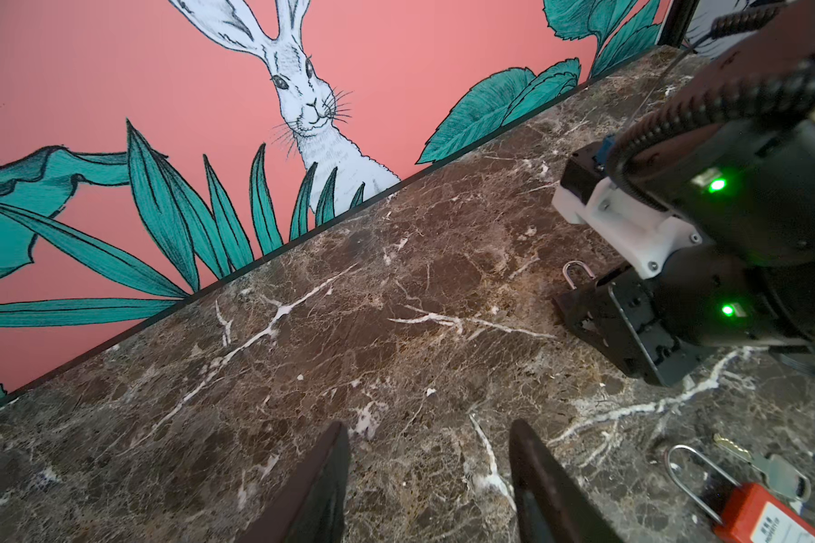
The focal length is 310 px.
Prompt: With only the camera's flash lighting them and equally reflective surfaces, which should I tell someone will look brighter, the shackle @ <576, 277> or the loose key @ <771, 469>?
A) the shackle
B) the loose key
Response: B) the loose key

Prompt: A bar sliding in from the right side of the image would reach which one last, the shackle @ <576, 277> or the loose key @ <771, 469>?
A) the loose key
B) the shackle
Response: B) the shackle

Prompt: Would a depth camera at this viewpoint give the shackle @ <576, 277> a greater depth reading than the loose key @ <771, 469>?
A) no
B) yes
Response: B) yes

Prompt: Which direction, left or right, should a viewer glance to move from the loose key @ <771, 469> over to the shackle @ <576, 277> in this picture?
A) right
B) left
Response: B) left

